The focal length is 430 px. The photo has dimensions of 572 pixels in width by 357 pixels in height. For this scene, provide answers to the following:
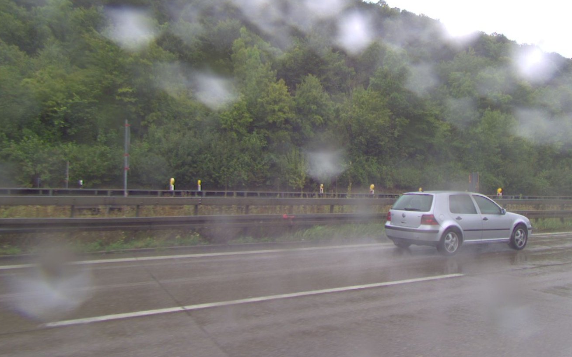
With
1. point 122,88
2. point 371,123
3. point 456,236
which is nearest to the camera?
point 456,236

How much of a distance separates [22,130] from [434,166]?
40494 mm

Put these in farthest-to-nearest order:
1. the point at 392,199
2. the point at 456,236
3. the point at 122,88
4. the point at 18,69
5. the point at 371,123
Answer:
the point at 371,123, the point at 18,69, the point at 122,88, the point at 456,236, the point at 392,199

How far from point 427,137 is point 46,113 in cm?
3684

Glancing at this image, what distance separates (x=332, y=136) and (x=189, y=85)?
658 inches

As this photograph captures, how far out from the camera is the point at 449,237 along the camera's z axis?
9386 millimetres

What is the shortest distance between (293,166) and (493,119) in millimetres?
33386

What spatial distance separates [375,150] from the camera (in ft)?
152

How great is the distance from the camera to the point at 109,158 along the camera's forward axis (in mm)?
31866

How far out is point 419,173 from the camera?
46.9m

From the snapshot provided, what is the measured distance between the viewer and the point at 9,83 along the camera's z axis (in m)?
34.5

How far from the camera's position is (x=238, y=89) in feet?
124

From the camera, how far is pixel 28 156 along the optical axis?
30.3 metres

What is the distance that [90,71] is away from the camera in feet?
117

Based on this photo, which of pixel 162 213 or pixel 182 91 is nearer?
pixel 162 213

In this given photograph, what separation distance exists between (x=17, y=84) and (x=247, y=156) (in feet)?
59.4

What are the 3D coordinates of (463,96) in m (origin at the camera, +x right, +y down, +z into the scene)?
(22.55, -10.01, 53.38)

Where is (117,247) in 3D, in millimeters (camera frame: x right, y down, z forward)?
(-3504, 1401, 9265)

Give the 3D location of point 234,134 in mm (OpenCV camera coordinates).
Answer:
(-4367, -3646, 37465)

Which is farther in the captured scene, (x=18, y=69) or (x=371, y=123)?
(x=371, y=123)

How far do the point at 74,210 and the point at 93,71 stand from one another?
29.4 meters

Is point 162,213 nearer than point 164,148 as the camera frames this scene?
Yes

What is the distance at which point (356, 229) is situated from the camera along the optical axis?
888 centimetres
